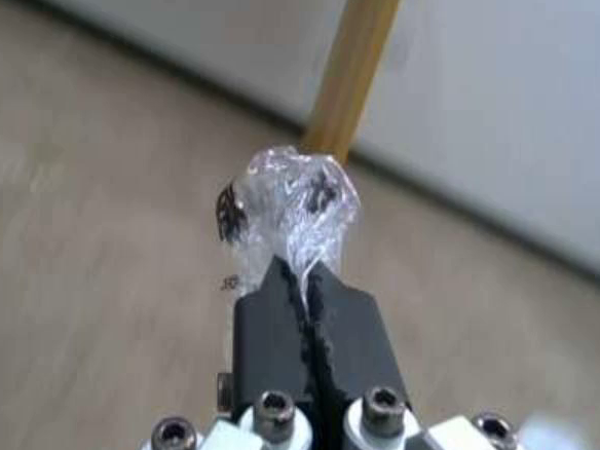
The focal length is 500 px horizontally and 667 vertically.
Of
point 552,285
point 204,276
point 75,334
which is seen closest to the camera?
point 75,334

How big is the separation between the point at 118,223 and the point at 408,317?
40.6 cm

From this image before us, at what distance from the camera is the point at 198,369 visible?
0.470 m

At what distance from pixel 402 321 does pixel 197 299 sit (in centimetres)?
30.0

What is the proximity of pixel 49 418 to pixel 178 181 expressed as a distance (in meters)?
0.409

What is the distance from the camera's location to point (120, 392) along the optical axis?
0.408 meters

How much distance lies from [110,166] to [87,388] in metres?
0.341

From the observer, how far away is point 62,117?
729 millimetres

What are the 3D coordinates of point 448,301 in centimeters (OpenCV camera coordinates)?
(23.2, 9.2, 81.3)

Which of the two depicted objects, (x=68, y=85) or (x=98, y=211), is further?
(x=68, y=85)

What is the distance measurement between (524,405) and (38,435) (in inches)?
23.07

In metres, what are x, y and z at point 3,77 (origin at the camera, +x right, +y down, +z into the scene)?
(-0.456, -0.171, 0.744)

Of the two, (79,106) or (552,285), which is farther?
(552,285)

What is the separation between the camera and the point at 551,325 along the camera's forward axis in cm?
89.6

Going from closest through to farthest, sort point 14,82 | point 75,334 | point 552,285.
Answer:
point 75,334, point 14,82, point 552,285

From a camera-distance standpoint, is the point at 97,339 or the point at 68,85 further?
the point at 68,85

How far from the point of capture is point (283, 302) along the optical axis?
126 mm

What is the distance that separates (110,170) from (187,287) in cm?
21.2

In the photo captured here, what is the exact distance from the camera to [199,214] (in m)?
0.690

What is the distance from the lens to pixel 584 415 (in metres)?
0.713

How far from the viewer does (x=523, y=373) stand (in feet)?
2.406

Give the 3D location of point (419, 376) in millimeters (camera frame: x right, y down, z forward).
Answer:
(145, 140, 620)

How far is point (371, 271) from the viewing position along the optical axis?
30.72 inches
